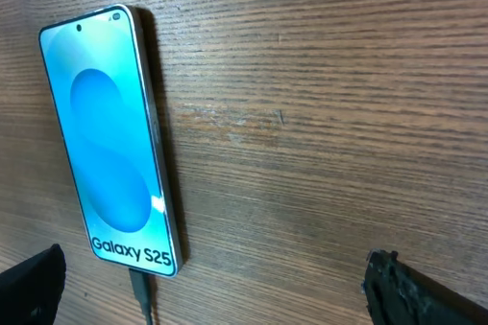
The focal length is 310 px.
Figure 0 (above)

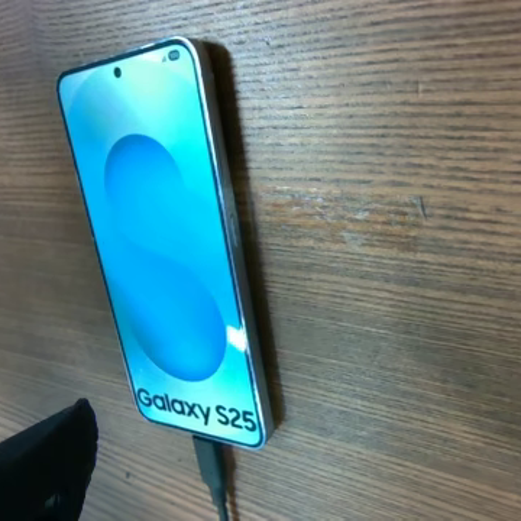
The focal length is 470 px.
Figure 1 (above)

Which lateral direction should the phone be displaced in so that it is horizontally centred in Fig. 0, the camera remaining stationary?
Right.
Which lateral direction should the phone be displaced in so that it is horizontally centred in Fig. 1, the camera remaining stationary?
Right.
